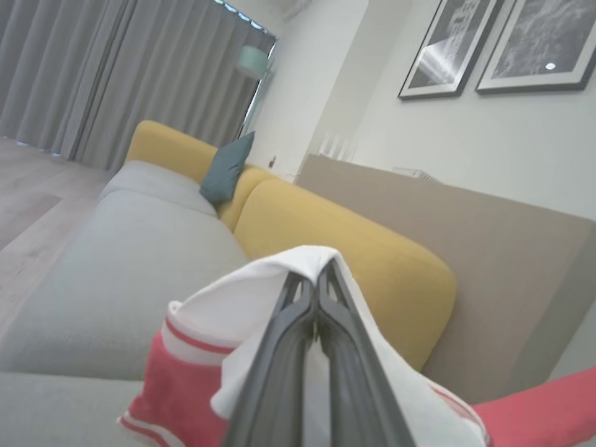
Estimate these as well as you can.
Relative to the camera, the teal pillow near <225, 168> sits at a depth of 72.7 inches.
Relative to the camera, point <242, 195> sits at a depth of 67.7 inches.
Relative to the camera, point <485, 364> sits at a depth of 27.5 inches.
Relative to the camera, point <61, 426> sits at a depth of 12.0 inches.
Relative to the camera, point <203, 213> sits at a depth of 63.3 inches.
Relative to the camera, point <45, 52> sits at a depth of 109.8 inches.
